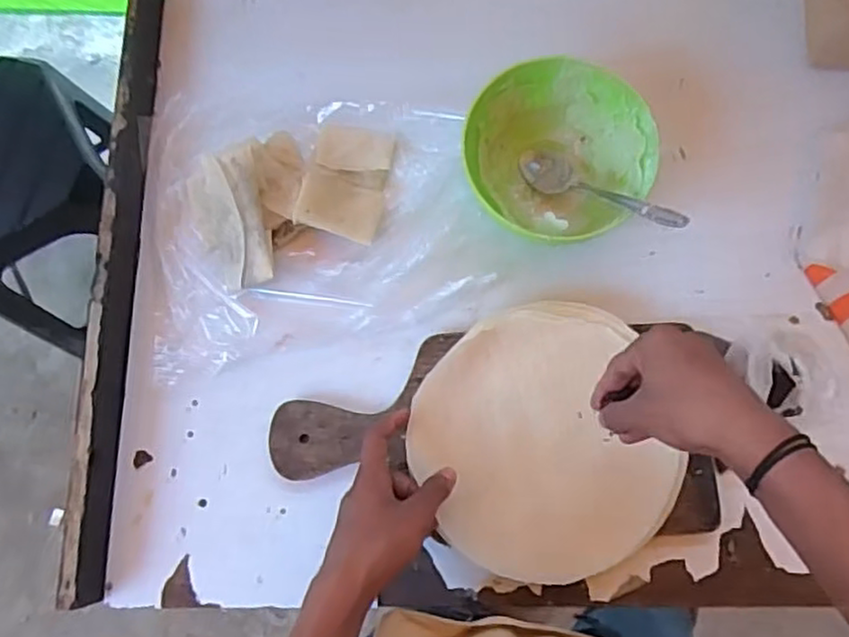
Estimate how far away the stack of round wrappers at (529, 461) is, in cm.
54.3
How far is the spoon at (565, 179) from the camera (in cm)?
55.2
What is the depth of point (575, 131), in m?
0.537
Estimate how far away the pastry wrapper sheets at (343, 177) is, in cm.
59.6
